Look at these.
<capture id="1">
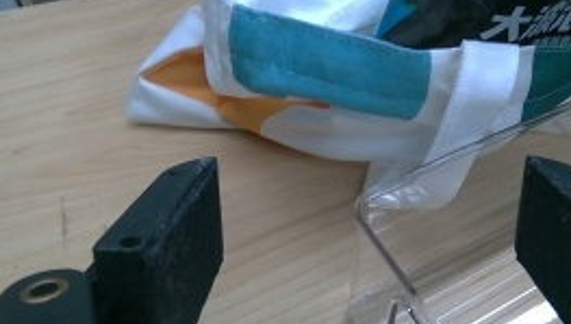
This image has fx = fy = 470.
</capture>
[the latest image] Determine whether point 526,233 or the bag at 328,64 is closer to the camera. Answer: Between point 526,233 and the bag at 328,64, the one more in the foreground is point 526,233.
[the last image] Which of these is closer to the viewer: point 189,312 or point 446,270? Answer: Measured from the camera, the closer of point 189,312 and point 446,270 is point 189,312.
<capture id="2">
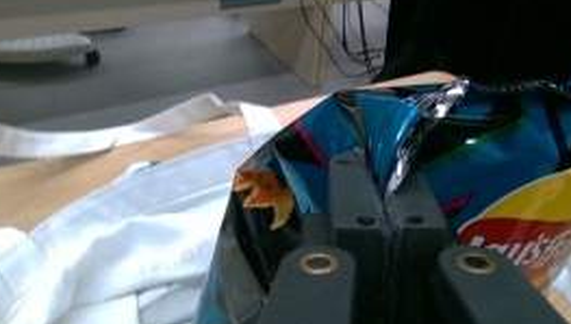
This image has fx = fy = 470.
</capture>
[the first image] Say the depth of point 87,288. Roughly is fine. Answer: Along the camera's viewing axis, point 87,288 is 0.07 m out.
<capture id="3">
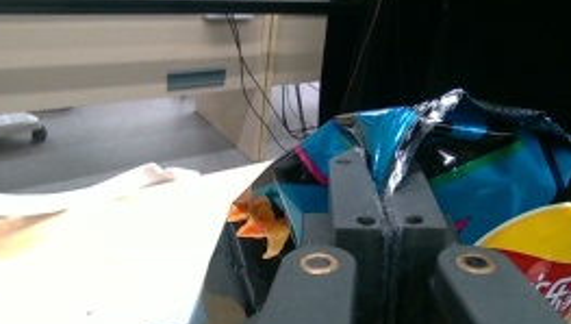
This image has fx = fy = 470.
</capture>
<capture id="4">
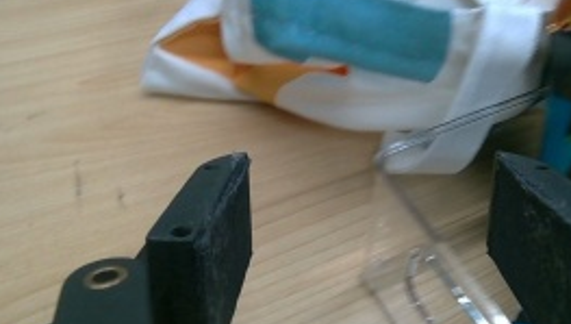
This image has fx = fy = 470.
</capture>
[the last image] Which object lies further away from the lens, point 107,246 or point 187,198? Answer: Between point 107,246 and point 187,198, the one lying at greater depth is point 107,246.
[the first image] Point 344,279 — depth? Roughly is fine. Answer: Point 344,279 has a depth from the camera of 0.24 m.
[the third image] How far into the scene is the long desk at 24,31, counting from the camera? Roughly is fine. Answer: The scene depth at the long desk at 24,31 is 1.32 m.
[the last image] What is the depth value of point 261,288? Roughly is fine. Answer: The distance between the lens and point 261,288 is 0.22 m.
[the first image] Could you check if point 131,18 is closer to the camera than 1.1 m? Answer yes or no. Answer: Yes
